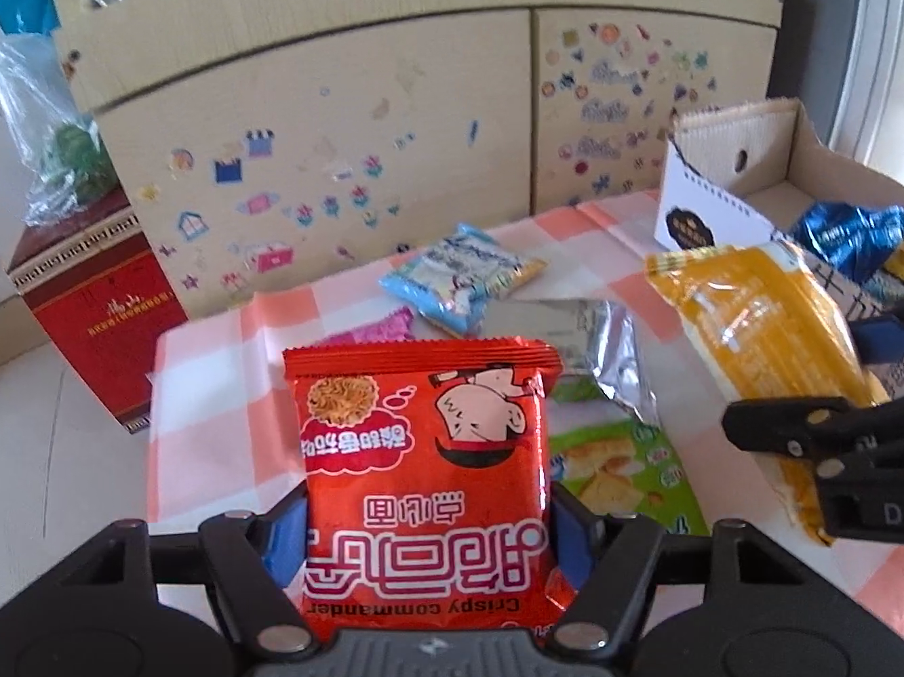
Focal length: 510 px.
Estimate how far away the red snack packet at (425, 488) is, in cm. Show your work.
Real size ≈ 6.4 cm
Endpoints: (308, 490), (547, 486)
Apparent size = √((547 - 308)² + (490 - 486)²) = 239 px
Distance from the camera = focal length · real size / apparent size = 510 · 6.4 / 239 = 13.7 cm
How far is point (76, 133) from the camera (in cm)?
37.6
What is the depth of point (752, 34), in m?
0.291
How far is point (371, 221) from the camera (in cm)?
32.3
